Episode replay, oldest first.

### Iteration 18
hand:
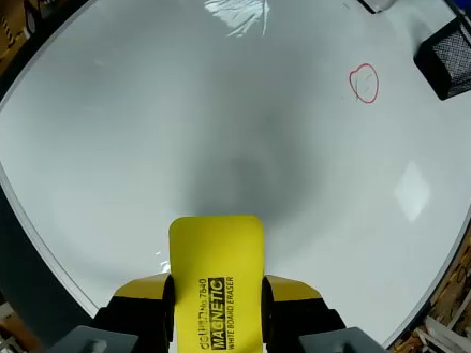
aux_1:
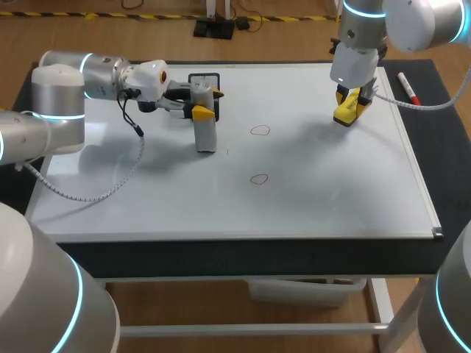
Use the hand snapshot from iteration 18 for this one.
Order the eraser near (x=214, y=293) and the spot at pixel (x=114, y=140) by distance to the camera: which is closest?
eraser near (x=214, y=293)

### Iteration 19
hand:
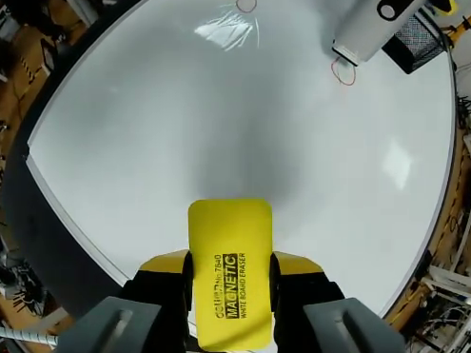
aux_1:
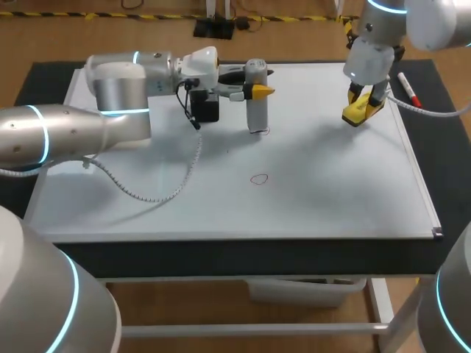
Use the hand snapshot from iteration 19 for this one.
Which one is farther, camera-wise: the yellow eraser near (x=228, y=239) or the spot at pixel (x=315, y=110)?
spot at pixel (x=315, y=110)
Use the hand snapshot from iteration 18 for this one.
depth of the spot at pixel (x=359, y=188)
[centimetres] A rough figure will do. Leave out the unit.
18
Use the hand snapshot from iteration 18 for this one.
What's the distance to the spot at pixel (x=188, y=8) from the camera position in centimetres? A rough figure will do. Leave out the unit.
18
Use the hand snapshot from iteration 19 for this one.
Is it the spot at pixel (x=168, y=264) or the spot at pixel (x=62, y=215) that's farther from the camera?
spot at pixel (x=62, y=215)
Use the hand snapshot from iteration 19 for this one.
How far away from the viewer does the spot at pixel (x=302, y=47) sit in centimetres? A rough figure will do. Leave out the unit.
20
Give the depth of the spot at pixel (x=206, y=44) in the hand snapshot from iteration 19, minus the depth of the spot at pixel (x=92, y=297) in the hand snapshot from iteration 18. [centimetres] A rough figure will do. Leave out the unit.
3
